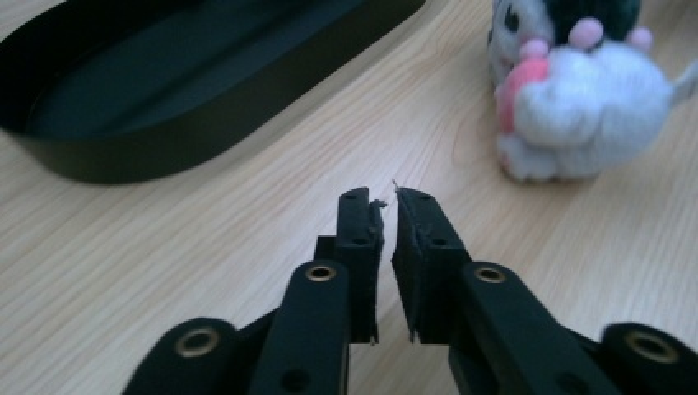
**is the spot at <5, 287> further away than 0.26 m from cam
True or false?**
False.

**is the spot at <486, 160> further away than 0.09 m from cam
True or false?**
True.

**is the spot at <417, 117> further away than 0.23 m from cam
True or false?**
False.

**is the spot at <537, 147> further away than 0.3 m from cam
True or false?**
False.

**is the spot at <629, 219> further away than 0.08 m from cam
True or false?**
True.

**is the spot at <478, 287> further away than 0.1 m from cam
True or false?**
False.

